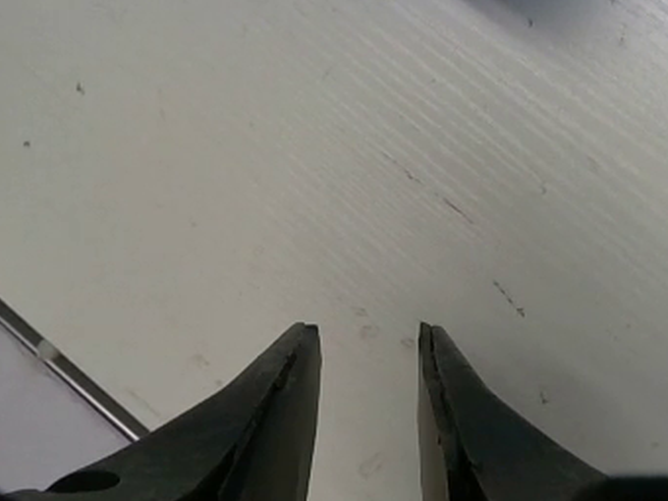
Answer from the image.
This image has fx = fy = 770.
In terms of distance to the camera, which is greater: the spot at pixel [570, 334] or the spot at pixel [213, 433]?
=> the spot at pixel [570, 334]
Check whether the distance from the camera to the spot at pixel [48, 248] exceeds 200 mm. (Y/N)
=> Y
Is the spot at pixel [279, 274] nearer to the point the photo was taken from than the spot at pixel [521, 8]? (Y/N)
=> N
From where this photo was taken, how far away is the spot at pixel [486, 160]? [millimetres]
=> 247 mm
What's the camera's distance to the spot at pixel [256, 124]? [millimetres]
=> 275 mm
